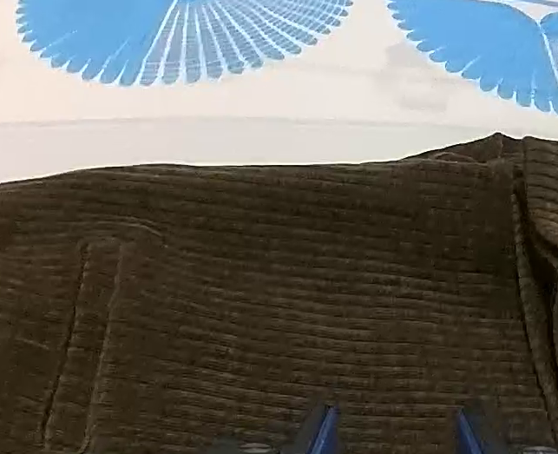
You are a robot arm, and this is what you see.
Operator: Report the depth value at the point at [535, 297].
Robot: approximately 29.0 cm
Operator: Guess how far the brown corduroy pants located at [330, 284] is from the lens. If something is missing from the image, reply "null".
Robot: approximately 29.3 cm
